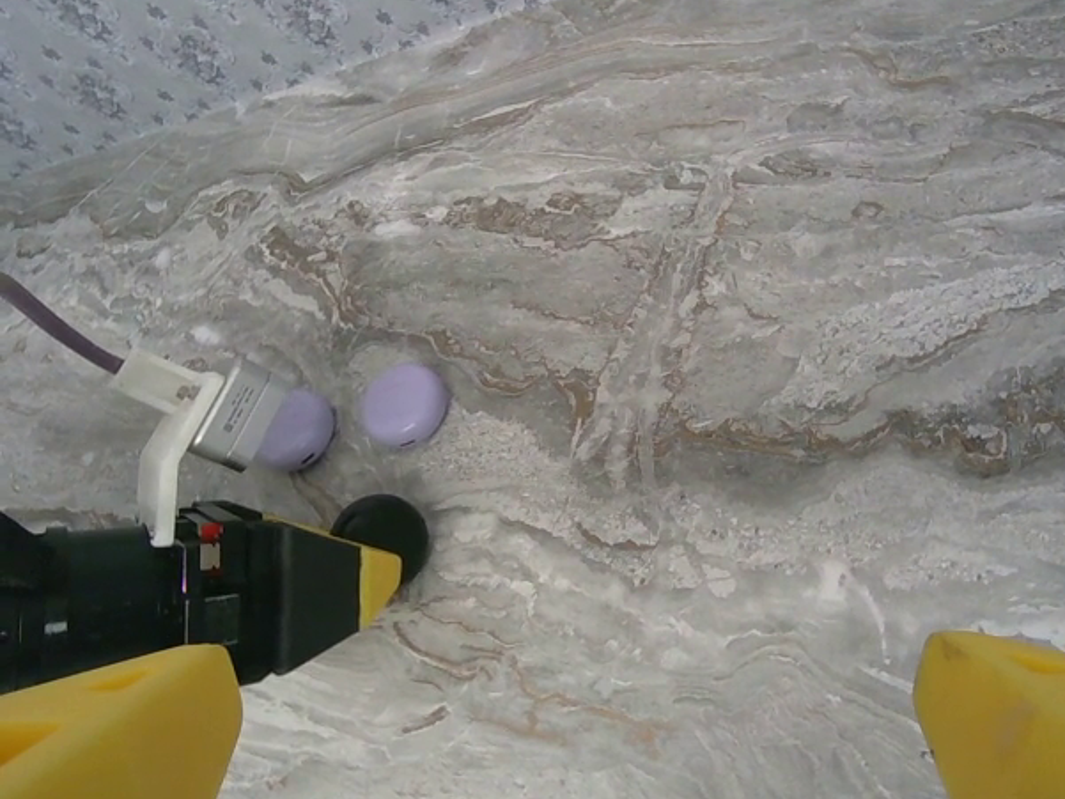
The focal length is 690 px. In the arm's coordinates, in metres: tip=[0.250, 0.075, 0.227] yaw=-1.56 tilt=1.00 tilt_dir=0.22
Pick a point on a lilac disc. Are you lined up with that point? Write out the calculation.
Lilac disc: pixel (408, 399)
Spot straight below the gripper: (751, 751)
Gap right in the picture ~ -0.158 m
Gap up in the picture ~ 0.176 m
Picture right, in the arm's axes = (cos(yaw), sin(yaw)) = (cos(-1.56), sin(-1.56)) = (0.011, -1.000)
Picture up, in the arm's axes = (-sin(yaw), cos(yaw)) = (1.000, 0.011)
Move = gap right * picture right + gap up * picture up = -0.158 * (0.011, -1.000) + 0.176 * (1.000, 0.011) = (0.174, 0.160) m
Goal = tip + move = (0.250, 0.075) + (0.174, 0.160) = (0.424, 0.235) m
Length of the move = sqrt(0.174**2 + 0.160**2) = 0.236 m
Lined up (within 0.02 m)? 0.236 >= 0.02, so no
